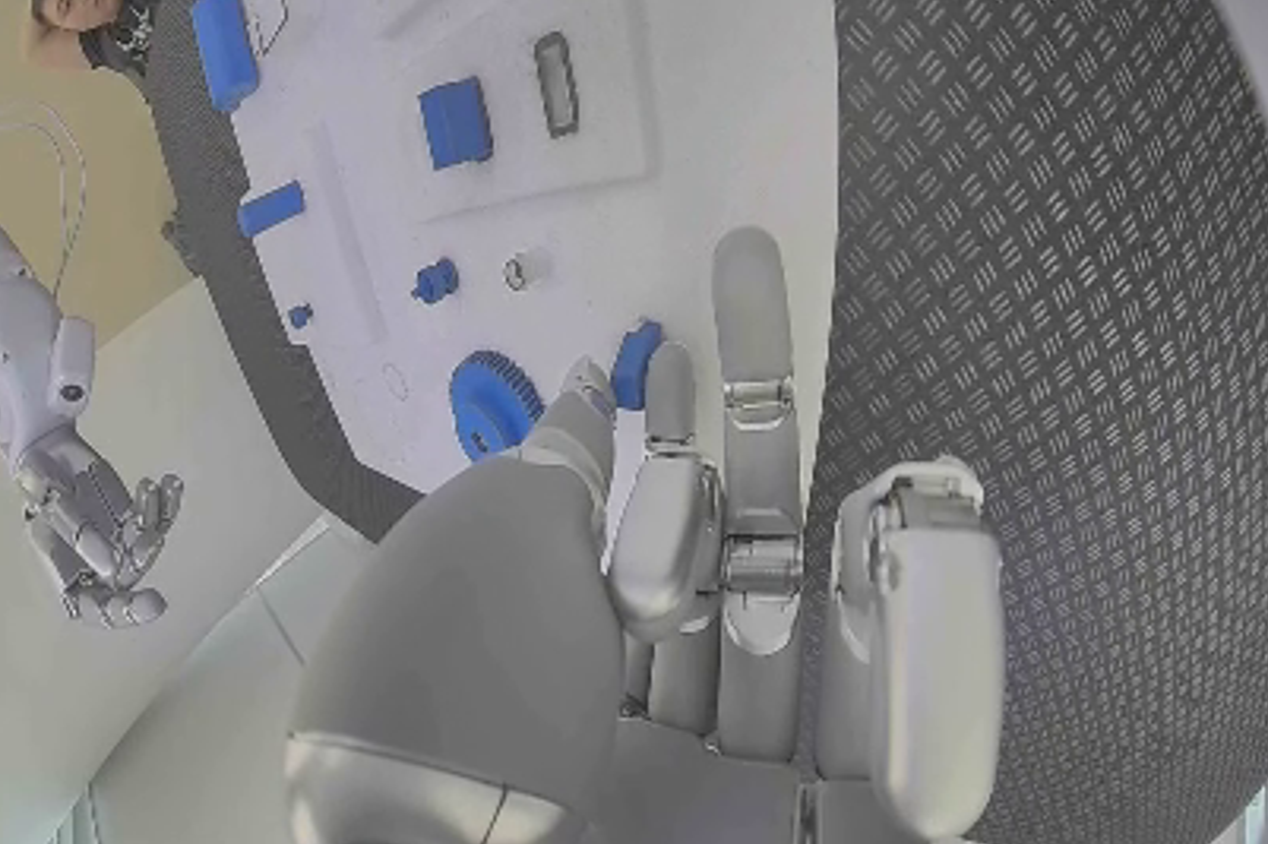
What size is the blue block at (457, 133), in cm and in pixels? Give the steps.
True size ≈ 2.2 cm
Edge pixels: (448, 84), (463, 162)
Apparent size = sqrt((463 - 448)^2 + (162 - 84)^2) = 79 px
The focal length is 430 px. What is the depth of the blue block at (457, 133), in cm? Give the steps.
Distance from the camera = focal length * true size / apparent size = 430 * 2.2 / 79 = 12.0 cm
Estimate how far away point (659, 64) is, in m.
0.09
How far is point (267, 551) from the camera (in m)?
1.43
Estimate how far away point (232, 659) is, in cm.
123.0
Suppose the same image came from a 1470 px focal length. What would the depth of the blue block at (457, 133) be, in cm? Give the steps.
Distance from the camera = focal length * true size / apparent size = 1470 * 2.2 / 79 = 40.9 cm
